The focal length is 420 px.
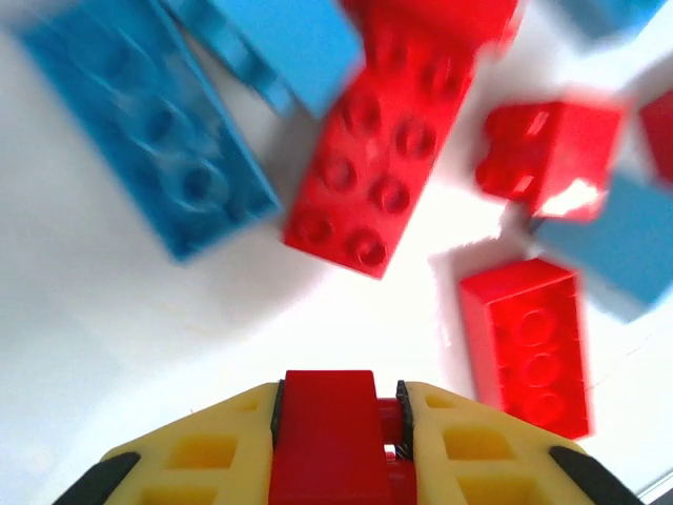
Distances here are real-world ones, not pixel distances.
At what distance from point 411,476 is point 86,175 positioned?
0.378 ft

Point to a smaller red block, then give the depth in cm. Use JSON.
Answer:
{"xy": [542, 158], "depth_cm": 10.8}

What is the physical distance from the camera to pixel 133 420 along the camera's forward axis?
0.142m

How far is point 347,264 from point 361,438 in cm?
5.4

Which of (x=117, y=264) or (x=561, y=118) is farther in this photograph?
(x=117, y=264)

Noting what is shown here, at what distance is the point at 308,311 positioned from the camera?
0.461 feet

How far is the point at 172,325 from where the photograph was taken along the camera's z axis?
13.5cm

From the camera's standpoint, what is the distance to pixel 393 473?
0.073m

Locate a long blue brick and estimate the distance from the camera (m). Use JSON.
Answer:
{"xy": [148, 138], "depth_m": 0.100}

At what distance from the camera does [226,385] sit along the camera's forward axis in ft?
0.470

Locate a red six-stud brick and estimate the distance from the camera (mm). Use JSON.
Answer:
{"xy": [531, 341], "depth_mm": 132}

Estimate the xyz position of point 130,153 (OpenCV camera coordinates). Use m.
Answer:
(-0.050, -0.024, 0.100)

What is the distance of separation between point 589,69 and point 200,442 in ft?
0.500

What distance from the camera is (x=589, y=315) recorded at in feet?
0.520

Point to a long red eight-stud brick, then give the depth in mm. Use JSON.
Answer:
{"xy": [384, 158], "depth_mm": 110}

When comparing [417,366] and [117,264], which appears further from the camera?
[417,366]

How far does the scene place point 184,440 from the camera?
0.067 m

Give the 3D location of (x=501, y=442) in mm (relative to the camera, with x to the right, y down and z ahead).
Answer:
(27, 31, 68)

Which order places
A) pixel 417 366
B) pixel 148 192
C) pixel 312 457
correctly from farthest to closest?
pixel 417 366
pixel 148 192
pixel 312 457

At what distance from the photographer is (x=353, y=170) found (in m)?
0.110

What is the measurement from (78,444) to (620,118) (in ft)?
0.639
